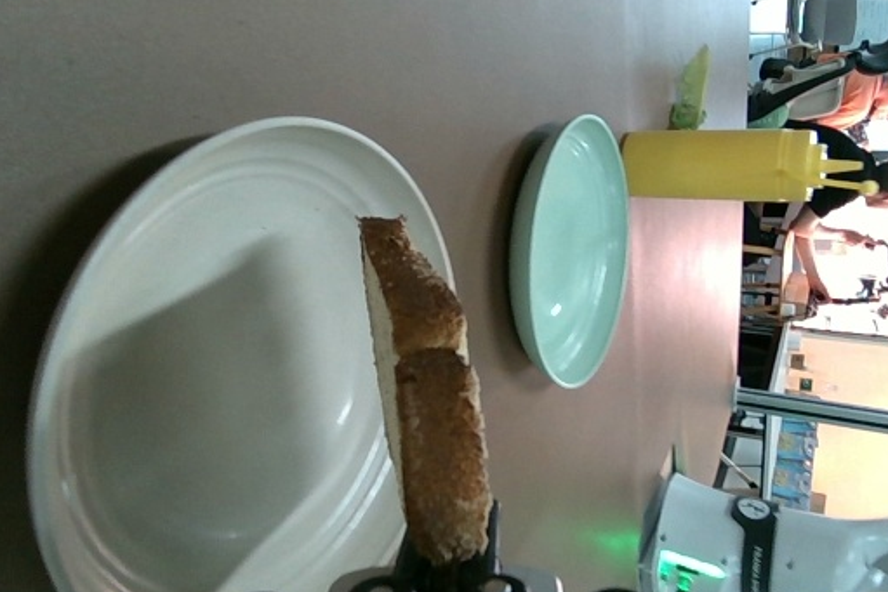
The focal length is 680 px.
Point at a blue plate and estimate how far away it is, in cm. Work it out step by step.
Pixel: (569, 247)
Endpoints: (557, 383), (581, 117)
Apparent span = √((581 - 557)² + (383 - 117)²) = 267 px
Physical span ≈ 19.6 cm
Depth = focal length · physical span / apparent span = 680 · 19.6 / 267 = 49.9 cm
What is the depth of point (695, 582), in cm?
85.8
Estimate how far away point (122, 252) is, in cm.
19.6
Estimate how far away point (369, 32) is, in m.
0.305
